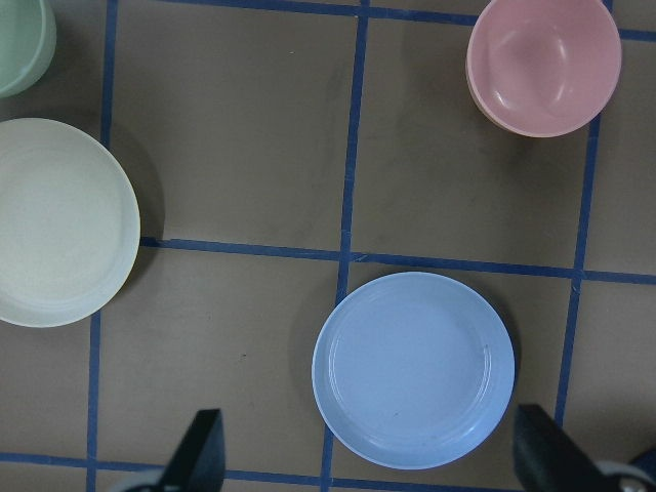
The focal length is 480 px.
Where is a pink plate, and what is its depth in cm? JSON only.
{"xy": [543, 56], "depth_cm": 46.1}
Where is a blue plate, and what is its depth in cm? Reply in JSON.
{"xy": [413, 363], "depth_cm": 49.4}
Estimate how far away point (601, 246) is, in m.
0.489
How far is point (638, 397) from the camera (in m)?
0.502
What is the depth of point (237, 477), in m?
0.507
